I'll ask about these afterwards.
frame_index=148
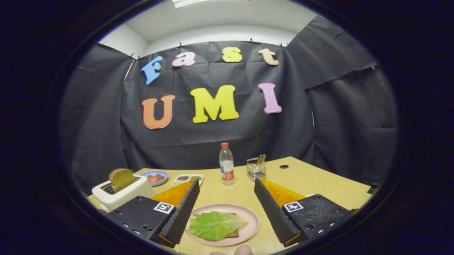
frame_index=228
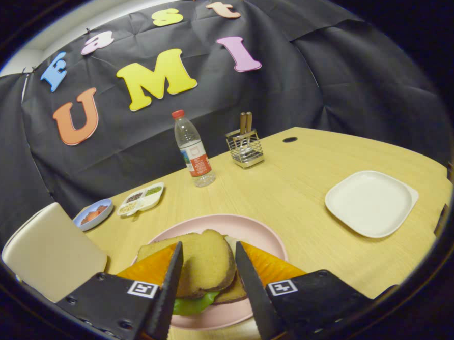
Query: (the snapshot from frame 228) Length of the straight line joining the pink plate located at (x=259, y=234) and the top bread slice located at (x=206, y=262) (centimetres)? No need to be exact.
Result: Approx. 10cm.
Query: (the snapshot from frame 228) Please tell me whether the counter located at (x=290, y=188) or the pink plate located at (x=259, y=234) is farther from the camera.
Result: The counter.
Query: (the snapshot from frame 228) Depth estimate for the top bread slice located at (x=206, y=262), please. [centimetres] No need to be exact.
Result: Approx. 12cm.
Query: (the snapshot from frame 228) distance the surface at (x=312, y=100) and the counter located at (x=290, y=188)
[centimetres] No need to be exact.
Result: Approx. 83cm.
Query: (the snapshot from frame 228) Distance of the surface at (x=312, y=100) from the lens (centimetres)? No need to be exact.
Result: Approx. 81cm.
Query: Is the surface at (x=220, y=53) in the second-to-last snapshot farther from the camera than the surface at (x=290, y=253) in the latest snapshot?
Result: Yes.
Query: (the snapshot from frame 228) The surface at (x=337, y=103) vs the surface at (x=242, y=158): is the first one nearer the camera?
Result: No.
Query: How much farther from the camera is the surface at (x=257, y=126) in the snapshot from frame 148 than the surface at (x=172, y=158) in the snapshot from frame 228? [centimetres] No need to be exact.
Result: 13cm.
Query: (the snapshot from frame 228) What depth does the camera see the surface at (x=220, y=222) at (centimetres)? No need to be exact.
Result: Approx. 24cm.
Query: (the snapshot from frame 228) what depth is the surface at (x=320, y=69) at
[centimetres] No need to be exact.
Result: Approx. 65cm.
